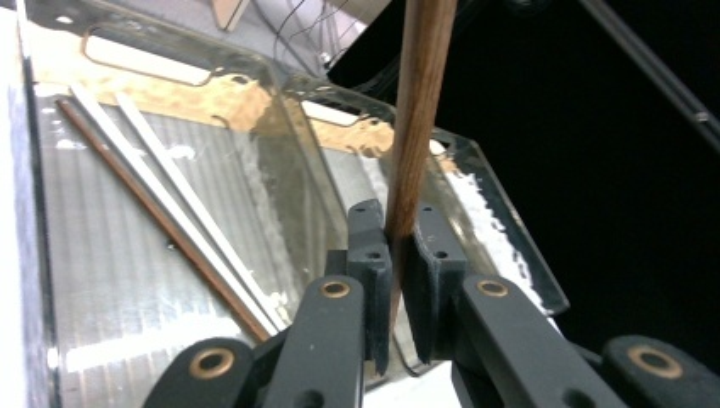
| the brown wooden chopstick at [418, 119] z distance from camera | 7.2 cm |
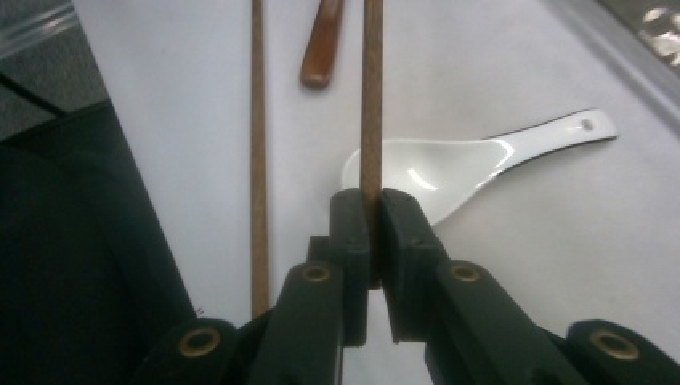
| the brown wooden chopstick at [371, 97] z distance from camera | 9.0 cm |
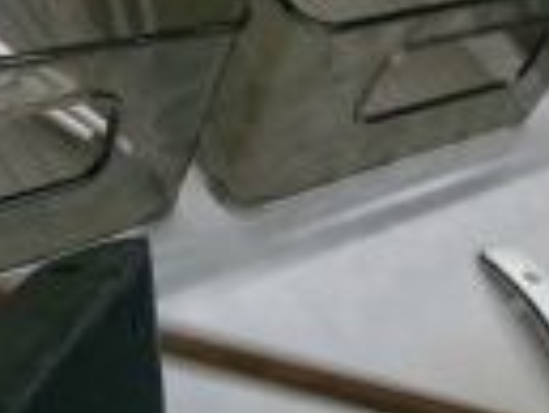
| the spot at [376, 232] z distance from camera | 30.3 cm |
